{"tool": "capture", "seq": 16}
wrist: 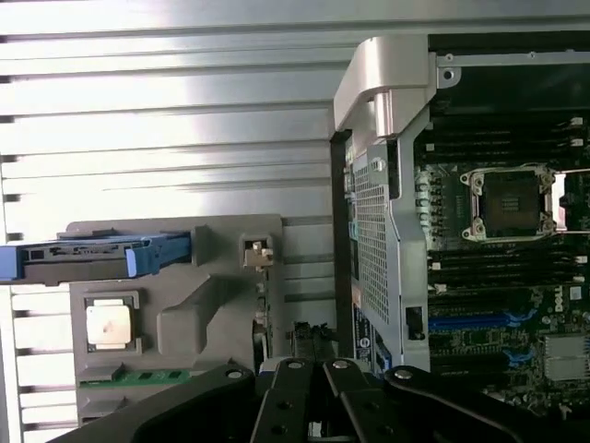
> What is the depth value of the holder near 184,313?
It's roughly 23.2 centimetres from the lens.
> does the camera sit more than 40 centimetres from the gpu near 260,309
No.
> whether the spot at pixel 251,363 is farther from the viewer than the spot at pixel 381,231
Yes.
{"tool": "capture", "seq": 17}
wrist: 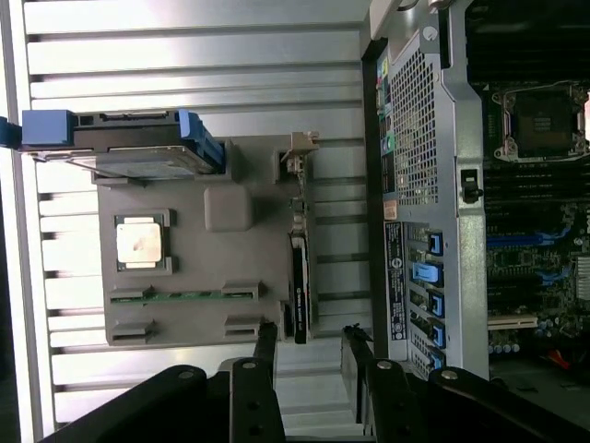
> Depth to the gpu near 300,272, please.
It's 29.6 centimetres away.
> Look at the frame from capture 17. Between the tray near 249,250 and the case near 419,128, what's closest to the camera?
The case is closer.
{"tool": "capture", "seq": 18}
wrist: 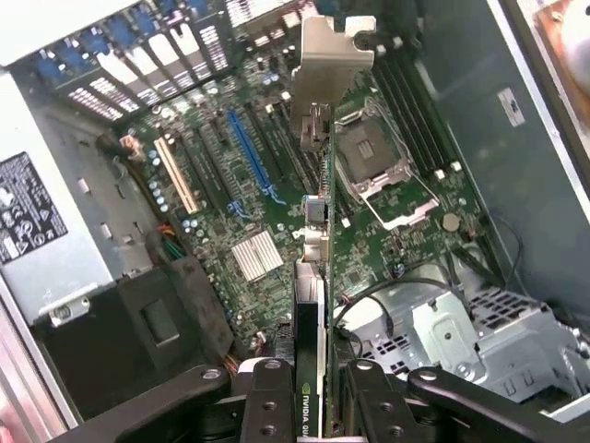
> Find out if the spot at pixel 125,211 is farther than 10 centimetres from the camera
Yes.
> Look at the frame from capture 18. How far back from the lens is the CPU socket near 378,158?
The CPU socket near 378,158 sits about 39.8 centimetres away.
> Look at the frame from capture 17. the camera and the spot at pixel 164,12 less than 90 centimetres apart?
Yes.
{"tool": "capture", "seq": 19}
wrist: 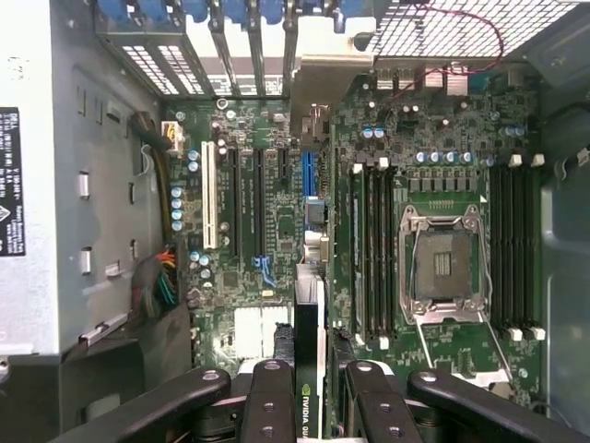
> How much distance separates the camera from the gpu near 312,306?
I'd estimate 13.1 centimetres.
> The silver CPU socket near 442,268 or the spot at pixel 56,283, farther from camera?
Farther: the silver CPU socket near 442,268
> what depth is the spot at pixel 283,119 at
It's about 30.4 centimetres away.
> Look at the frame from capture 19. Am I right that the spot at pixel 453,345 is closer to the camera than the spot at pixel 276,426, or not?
No.
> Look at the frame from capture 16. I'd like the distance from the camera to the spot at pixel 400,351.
It's about 21.4 centimetres away.
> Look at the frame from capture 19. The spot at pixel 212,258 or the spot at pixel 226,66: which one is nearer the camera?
The spot at pixel 226,66 sits closer.
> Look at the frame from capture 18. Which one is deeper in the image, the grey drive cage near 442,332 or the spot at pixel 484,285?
I think the spot at pixel 484,285.
